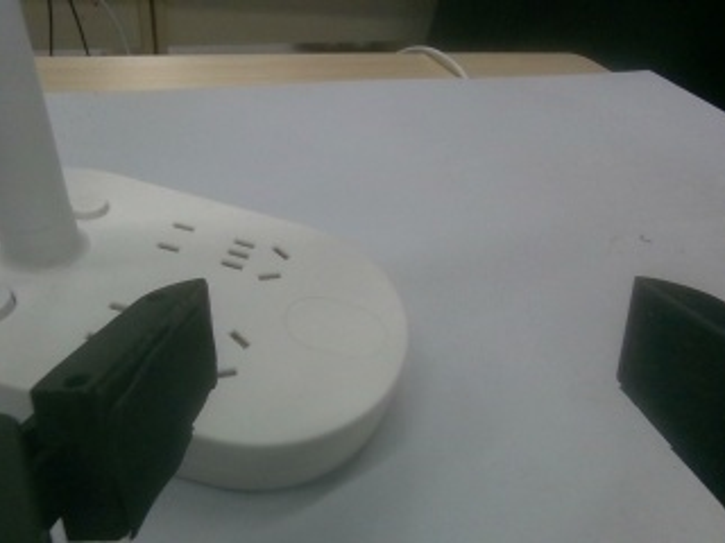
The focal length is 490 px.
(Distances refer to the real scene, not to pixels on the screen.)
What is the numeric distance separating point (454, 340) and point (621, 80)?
0.471 metres

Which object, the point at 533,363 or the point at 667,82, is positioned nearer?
the point at 533,363

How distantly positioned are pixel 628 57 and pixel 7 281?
1.166m

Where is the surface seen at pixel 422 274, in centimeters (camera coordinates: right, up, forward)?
(2.9, -0.2, 24.1)

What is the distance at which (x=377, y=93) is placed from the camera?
378mm

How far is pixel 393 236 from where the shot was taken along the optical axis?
0.845ft

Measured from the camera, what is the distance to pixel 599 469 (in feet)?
0.597

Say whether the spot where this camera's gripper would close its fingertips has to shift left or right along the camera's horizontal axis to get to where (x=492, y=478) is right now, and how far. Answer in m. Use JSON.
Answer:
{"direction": "right", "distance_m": 0.034}

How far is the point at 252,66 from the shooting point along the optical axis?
421 mm

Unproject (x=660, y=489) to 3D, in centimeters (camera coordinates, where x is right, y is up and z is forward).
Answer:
(11.2, -8.2, 18.1)

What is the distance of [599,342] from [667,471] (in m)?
0.062

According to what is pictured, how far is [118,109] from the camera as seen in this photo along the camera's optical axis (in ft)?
0.964

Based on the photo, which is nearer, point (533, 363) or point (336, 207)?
point (533, 363)

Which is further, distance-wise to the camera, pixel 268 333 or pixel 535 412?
pixel 535 412

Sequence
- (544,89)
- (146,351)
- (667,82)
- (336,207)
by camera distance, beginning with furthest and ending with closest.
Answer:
(667,82), (544,89), (336,207), (146,351)

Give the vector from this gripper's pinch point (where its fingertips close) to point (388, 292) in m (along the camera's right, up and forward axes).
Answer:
(-0.001, -0.001, 0.072)

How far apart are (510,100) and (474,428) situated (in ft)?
1.078

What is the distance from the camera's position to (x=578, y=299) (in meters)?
0.250

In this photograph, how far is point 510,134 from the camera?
37.3 cm

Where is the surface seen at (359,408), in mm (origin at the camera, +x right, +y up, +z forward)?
(-1, -41, 147)

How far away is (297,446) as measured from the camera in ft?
0.452

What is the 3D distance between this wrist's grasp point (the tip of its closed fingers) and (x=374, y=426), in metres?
0.067

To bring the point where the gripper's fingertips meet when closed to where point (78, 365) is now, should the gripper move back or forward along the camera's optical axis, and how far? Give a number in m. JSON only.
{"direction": "back", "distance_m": 0.050}

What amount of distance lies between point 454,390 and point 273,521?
8.4cm

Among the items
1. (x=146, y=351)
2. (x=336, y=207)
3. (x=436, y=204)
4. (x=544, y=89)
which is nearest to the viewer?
(x=146, y=351)

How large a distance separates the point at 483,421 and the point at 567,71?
1.718 feet

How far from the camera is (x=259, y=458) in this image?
138 mm
